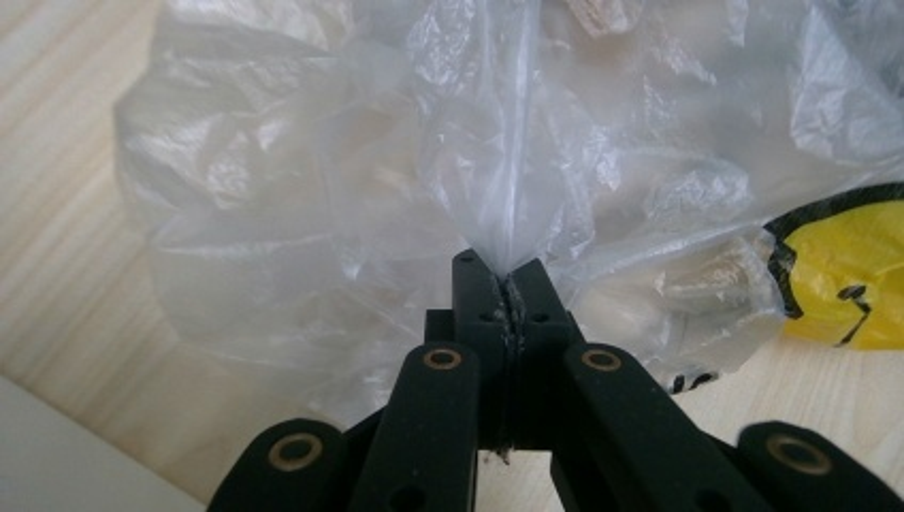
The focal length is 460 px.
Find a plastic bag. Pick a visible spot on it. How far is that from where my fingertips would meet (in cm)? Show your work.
Where the fingertips would meet: pixel (494, 282), depth: about 11.2 cm
Plastic bag: pixel (359, 135), depth: about 12.8 cm
Forward = object depth - fingertip depth = 12.8 - 11.2 = 1.6 cm
Right of the fingertips: about -3.6 cm
Down from the fingertips: about -4.0 cm
Straight-line distance = sqrt(forward^2 + right^2 + down^2) = sqrt(1.6^2 + (-3.6)^2 + (-4.0)^2) = 5.6 cm
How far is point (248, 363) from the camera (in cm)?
11.8
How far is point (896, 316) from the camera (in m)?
0.129
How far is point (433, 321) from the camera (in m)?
0.089
